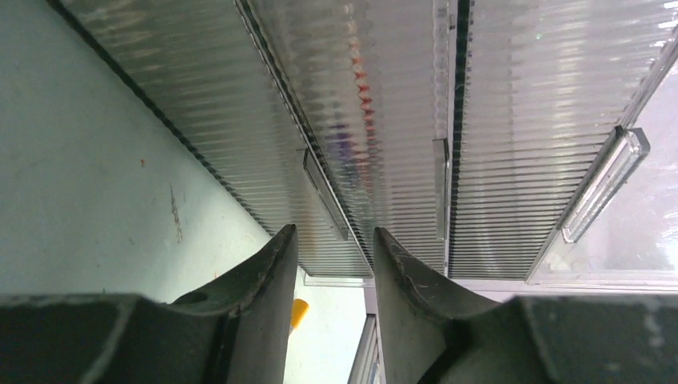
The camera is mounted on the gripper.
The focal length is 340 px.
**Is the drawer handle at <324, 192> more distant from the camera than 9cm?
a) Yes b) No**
a) Yes

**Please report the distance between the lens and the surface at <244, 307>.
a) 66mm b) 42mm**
a) 66mm

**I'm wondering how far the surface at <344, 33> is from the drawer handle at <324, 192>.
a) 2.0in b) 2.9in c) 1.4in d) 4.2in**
b) 2.9in

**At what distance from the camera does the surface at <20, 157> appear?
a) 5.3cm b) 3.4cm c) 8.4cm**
c) 8.4cm

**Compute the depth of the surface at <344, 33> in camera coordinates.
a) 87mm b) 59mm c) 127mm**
a) 87mm

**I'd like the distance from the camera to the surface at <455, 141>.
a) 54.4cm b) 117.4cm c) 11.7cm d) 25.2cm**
c) 11.7cm

